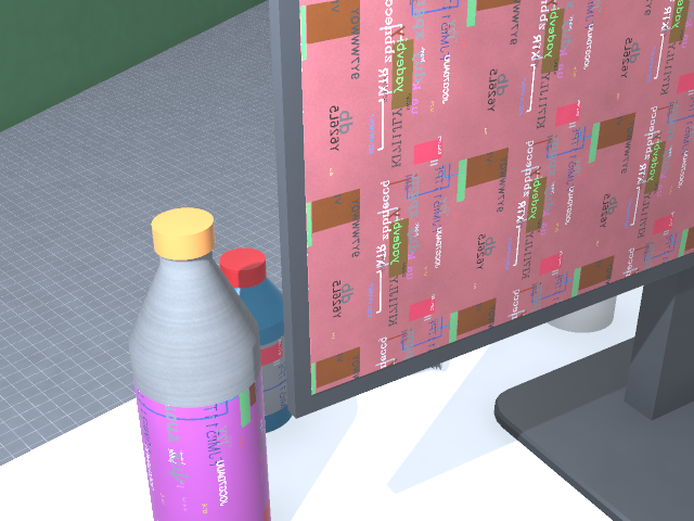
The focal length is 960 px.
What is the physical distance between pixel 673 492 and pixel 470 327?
19.8 cm

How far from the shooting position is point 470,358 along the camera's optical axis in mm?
732

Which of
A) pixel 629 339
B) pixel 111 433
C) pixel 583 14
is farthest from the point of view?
pixel 629 339

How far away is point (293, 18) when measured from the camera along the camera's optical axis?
0.366m

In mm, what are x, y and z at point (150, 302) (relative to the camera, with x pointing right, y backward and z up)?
(-98, -472, -21)

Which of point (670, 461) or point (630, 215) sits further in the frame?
point (670, 461)

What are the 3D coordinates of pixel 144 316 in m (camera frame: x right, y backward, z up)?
(-0.101, -0.474, -0.028)

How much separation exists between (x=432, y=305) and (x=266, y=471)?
0.143 meters

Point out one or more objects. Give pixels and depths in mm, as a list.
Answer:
- bottle (198, 382): 468 mm

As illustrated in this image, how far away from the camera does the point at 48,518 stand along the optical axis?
586mm

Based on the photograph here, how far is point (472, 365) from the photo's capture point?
72.4 cm

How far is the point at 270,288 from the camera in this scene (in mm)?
627

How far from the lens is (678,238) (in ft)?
1.841

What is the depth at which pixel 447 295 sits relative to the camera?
1.566 ft

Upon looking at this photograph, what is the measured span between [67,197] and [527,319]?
7.144 feet

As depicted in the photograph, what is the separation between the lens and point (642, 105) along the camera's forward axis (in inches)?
19.49

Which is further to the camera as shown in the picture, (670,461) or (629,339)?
(629,339)

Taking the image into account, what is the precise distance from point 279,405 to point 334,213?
267mm
